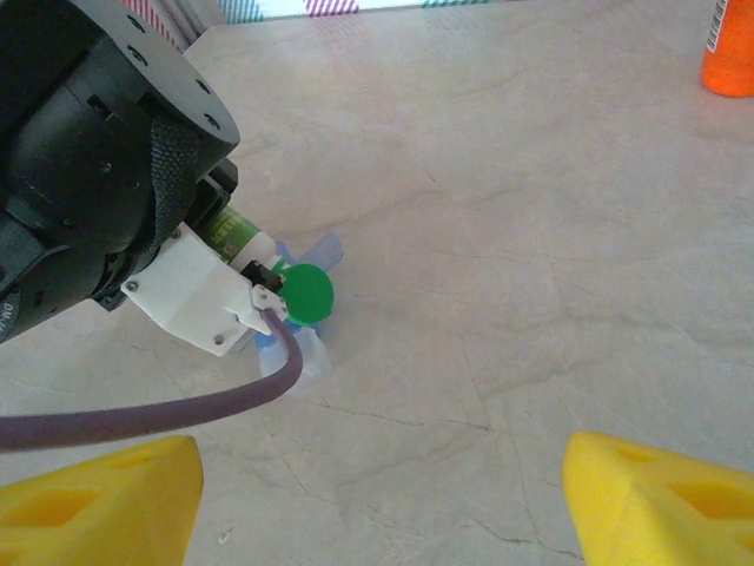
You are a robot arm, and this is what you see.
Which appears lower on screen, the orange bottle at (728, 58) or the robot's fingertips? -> The robot's fingertips are lower in the 2D image.
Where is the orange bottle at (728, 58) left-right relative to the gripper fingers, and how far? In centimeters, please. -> Lining my fingers up with the orange bottle at (728, 58) takes a sideways move of 22.9 centimeters right.
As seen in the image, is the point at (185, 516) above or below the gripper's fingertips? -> In the image, the point at (185, 516) is below the gripper's fingertips.
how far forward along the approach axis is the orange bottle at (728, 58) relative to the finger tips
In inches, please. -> The approach-axis offset between the TCP and the orange bottle at (728, 58) is 10.5 inches.
